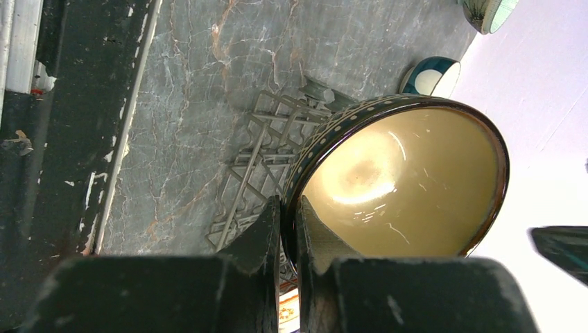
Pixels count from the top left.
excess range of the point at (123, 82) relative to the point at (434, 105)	7.0 cm.
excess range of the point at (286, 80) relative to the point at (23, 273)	9.4 cm.
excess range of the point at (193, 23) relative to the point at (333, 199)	2.7 cm.
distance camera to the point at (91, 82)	17.7 cm.
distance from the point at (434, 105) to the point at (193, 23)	16.7 cm.
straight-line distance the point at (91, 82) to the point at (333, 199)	16.0 cm.
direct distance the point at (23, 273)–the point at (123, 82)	15.0 cm.
